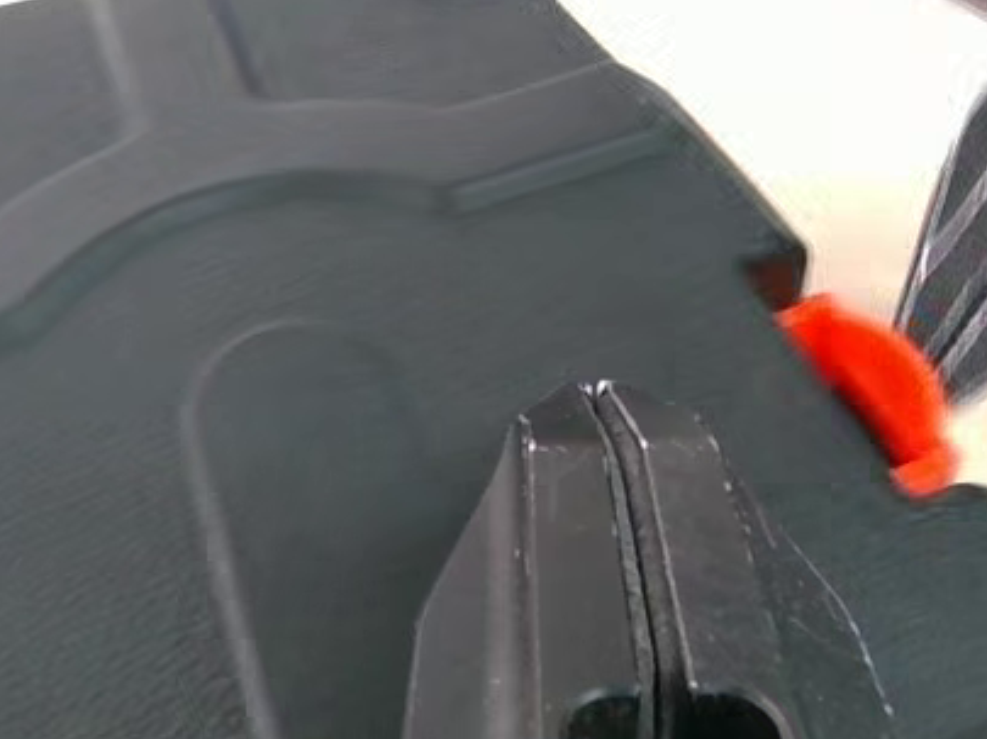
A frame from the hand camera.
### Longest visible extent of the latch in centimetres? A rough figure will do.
In the real world, the longest dimension of the latch is about 3cm.

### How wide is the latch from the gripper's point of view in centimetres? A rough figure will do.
The latch has a width of 1cm.

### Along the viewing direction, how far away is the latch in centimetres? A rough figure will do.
The depth of the latch is 12cm.

